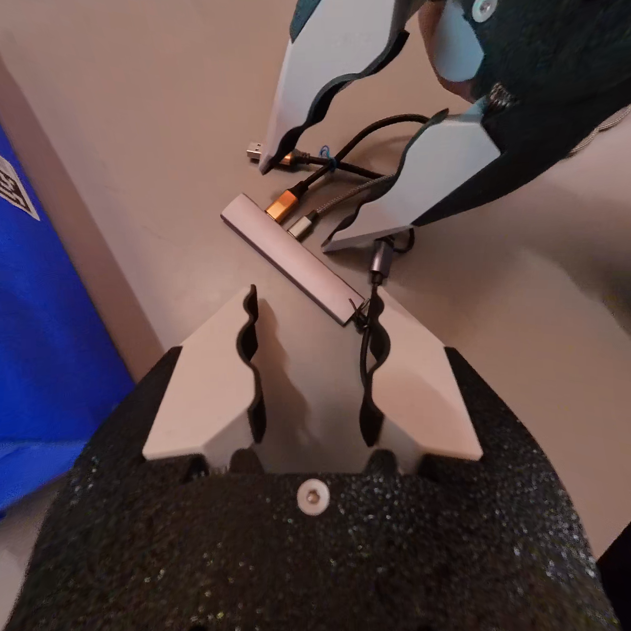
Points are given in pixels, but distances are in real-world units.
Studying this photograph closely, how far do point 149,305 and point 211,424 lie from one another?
123mm

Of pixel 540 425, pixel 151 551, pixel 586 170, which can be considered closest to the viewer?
pixel 151 551

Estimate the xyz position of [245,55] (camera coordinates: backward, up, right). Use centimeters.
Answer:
(-19.8, 19.4, -5.3)

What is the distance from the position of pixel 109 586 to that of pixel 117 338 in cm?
14.5

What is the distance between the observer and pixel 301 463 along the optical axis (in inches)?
6.02

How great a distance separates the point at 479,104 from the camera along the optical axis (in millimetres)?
97

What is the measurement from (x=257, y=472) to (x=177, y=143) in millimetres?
210

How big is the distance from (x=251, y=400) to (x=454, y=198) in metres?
0.109

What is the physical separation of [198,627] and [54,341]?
0.372ft

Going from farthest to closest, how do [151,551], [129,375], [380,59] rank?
1. [129,375]
2. [380,59]
3. [151,551]

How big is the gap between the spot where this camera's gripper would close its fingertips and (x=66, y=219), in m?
0.160

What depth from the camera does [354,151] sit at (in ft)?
0.634

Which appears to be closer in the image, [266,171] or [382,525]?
[382,525]

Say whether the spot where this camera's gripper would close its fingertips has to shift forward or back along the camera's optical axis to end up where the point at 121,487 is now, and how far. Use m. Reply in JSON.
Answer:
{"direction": "back", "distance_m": 0.098}

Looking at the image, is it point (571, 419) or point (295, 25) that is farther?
point (571, 419)

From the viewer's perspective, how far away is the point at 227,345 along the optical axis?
0.092 m

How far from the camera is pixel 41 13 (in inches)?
7.29

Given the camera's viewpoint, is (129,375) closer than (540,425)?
Yes

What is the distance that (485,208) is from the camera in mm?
197

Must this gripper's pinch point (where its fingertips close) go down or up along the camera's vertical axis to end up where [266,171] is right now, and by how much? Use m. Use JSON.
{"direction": "up", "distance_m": 0.069}

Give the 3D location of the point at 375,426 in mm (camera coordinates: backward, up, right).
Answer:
(-73, -31, 16)

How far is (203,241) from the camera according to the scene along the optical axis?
170 mm

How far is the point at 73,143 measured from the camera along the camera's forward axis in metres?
0.172

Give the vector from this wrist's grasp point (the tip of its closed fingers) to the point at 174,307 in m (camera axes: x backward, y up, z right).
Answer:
(-0.008, -0.009, -0.086)

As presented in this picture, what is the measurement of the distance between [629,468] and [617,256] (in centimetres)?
14.9

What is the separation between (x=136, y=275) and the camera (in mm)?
162

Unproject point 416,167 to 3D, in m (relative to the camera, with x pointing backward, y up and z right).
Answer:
(-0.107, 0.060, 0.041)
